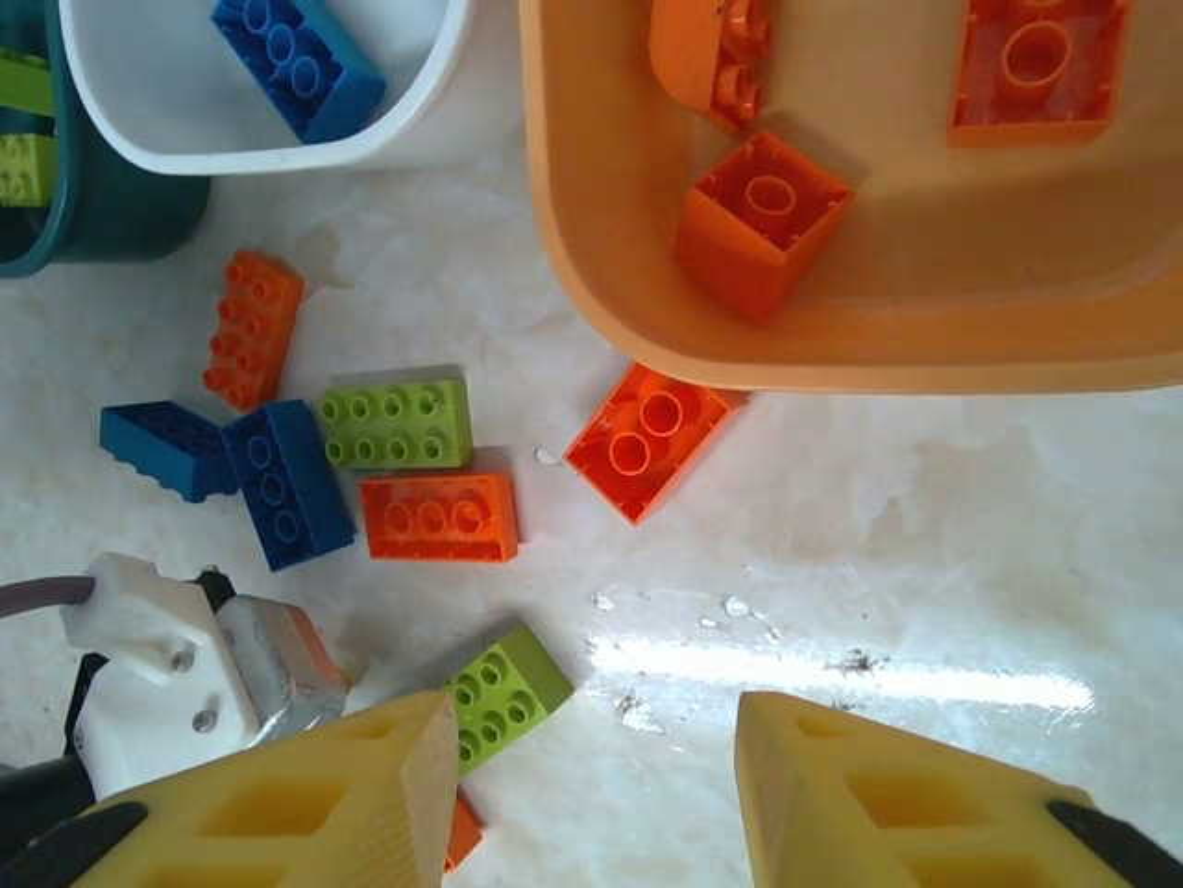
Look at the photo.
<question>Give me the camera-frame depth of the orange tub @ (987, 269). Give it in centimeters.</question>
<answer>18.4cm</answer>
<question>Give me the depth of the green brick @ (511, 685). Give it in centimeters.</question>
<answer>25.6cm</answer>
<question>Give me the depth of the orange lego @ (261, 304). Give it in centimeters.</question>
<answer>29.5cm</answer>
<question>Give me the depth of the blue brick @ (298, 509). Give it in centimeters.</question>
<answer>29.2cm</answer>
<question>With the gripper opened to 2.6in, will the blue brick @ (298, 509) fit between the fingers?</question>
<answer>Yes</answer>
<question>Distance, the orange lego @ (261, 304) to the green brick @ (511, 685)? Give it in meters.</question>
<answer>0.182m</answer>
